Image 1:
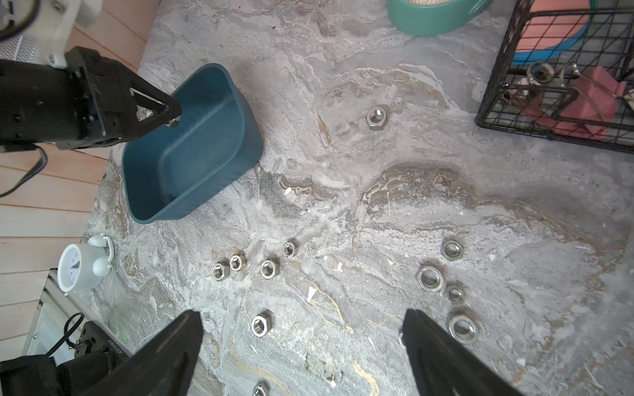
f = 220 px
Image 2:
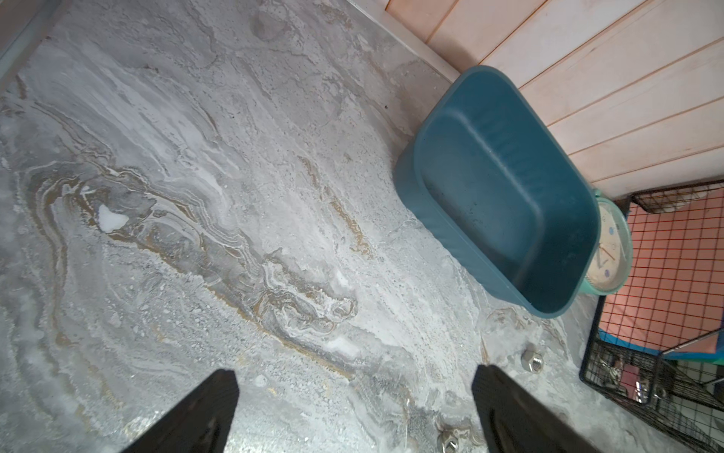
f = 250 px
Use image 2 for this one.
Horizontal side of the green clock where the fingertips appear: left
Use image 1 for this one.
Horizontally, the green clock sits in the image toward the right.
